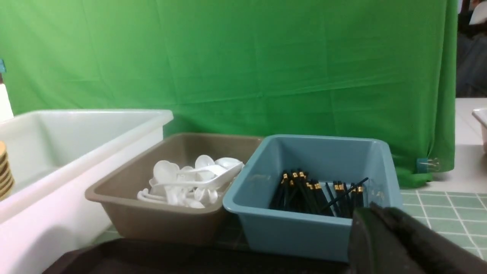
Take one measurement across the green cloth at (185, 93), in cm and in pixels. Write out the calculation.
Actual size ≈ 104.2 cm
Edge pixels: (8, 93), (454, 93)
Size in pixels = 454 - 8 = 446 px
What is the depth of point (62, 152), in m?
0.860
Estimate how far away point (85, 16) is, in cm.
77.7
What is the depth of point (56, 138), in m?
0.850
